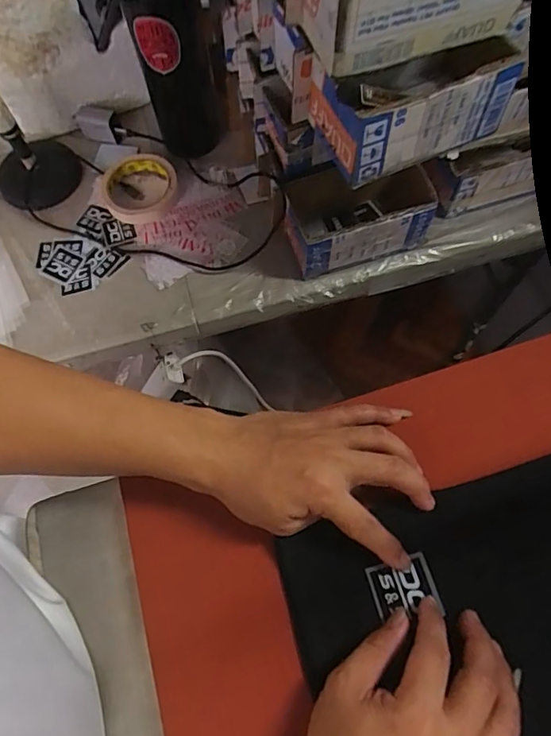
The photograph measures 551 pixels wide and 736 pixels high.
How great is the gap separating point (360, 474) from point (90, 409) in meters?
0.183

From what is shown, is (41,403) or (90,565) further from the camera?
(90,565)

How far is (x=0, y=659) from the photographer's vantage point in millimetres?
243

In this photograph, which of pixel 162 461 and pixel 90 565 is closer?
pixel 162 461

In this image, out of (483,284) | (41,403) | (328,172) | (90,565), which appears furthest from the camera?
(483,284)

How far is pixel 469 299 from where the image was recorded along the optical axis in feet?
4.269

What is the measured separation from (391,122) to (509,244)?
0.302 m

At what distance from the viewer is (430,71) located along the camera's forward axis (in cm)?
47.4

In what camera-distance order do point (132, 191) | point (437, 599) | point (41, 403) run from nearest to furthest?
point (41, 403) → point (437, 599) → point (132, 191)

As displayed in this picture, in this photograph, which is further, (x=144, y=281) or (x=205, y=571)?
(x=144, y=281)

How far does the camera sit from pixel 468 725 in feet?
0.898

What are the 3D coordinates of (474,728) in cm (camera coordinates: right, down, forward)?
(11.1, 20.1, 27.4)

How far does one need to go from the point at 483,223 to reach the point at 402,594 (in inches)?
18.38

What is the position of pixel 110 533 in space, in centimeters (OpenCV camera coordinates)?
(-12.8, 12.9, 38.2)

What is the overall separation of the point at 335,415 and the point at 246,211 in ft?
1.217

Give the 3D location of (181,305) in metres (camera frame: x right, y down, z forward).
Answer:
(-0.111, -0.074, 0.581)

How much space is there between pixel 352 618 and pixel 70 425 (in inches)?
9.04

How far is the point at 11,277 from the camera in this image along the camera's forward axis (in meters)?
0.617

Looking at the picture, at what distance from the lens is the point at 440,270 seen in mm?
625

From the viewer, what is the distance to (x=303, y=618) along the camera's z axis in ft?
1.117

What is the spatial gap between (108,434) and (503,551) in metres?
0.305

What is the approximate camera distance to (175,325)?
0.578 m

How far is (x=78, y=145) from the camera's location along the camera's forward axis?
71.0cm
